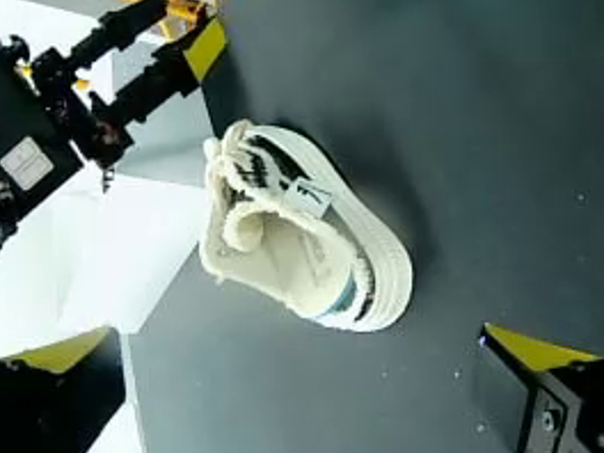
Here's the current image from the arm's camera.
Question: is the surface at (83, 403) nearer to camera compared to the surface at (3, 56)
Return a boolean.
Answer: True

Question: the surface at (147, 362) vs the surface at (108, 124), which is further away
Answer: The surface at (147, 362).

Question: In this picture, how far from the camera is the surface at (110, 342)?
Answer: 111 millimetres.

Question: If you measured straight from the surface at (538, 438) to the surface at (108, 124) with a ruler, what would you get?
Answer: 238 millimetres.

